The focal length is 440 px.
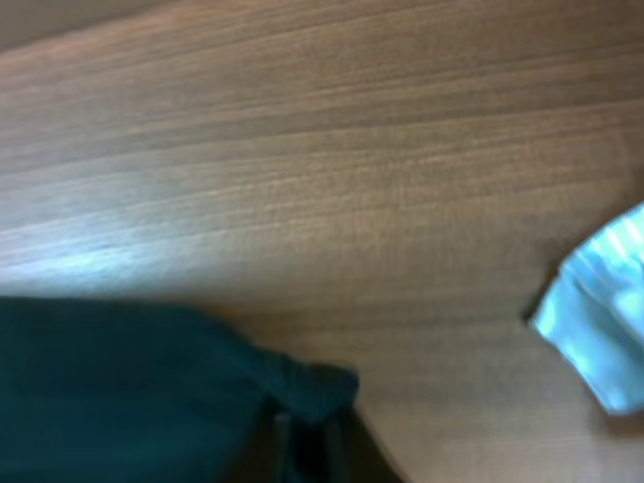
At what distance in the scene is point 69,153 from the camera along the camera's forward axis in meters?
0.306

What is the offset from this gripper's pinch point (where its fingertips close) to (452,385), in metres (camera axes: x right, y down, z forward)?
(0.075, 0.047, 0.150)

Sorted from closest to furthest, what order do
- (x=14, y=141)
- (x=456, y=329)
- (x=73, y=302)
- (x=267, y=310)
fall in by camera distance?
(x=456, y=329)
(x=267, y=310)
(x=73, y=302)
(x=14, y=141)

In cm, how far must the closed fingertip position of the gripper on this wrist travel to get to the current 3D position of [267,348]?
17.7

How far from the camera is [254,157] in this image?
0.919 feet

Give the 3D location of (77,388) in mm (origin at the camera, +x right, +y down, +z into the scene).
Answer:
(-162, 98, 285)

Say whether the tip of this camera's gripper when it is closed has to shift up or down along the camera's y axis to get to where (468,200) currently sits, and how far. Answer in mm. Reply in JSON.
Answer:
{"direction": "up", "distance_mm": 58}

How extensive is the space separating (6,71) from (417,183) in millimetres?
318

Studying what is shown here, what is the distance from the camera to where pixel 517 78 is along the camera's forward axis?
25.5 centimetres

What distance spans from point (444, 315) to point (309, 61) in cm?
18.0

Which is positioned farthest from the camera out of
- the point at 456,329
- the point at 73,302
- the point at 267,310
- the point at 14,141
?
the point at 14,141

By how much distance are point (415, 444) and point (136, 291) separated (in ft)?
0.650

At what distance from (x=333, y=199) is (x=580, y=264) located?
0.140 meters

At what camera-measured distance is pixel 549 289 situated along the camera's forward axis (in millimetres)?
241

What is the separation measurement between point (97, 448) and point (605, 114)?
37.0 centimetres

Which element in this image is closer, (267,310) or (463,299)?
(463,299)

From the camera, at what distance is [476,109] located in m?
0.258

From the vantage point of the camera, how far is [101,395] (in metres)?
0.281

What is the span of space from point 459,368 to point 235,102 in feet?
0.707

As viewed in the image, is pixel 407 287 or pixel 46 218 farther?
pixel 46 218

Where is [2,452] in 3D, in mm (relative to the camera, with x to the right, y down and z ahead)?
(-217, 143, 289)

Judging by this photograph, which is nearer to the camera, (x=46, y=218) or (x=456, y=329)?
(x=456, y=329)

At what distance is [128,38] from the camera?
30.6 centimetres

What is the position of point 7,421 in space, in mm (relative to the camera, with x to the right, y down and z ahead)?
(-214, 123, 291)

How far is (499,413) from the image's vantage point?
239 mm

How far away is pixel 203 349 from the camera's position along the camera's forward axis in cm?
27.2

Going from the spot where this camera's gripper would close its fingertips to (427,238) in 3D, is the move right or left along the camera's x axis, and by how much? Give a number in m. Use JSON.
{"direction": "right", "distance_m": 0.063}
